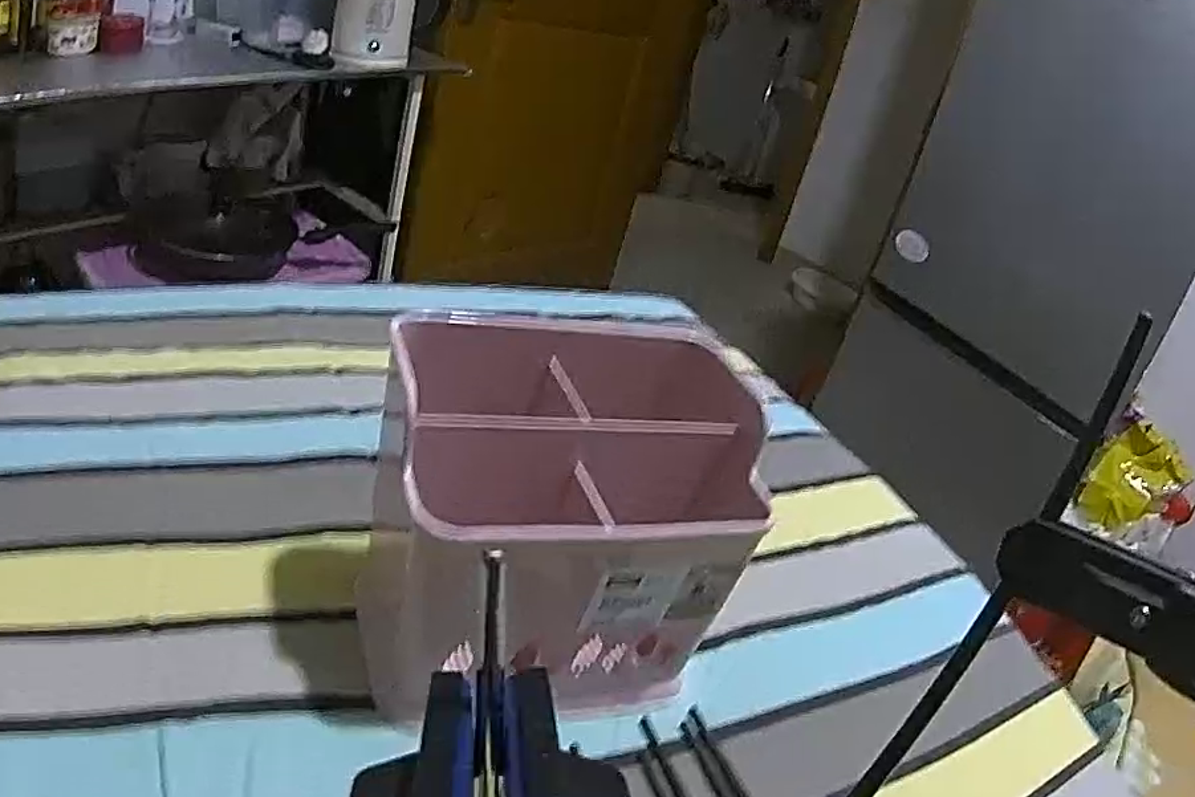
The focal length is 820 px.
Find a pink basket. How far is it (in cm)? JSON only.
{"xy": [586, 448], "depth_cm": 31.7}
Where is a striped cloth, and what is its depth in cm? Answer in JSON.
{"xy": [19, 646], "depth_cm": 30.8}
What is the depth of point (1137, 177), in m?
0.830
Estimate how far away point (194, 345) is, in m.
0.528
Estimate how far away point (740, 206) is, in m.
3.682
